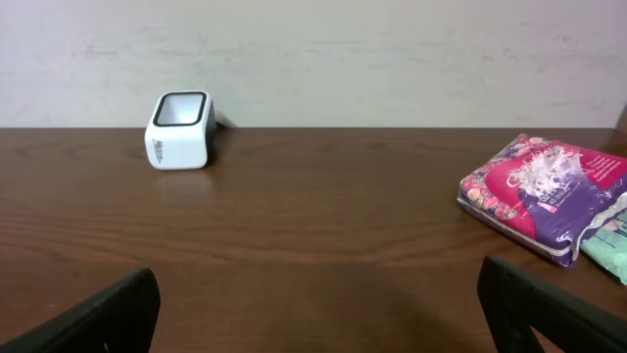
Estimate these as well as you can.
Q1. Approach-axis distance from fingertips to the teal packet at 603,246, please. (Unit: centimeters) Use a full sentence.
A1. Along the gripper's pointing direction, the teal packet at 603,246 lies ahead of the fingertips by 17.9 centimeters.

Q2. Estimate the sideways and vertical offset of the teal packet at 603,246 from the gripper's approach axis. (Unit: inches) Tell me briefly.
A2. It's 11.1 inches right and 4.6 inches down.

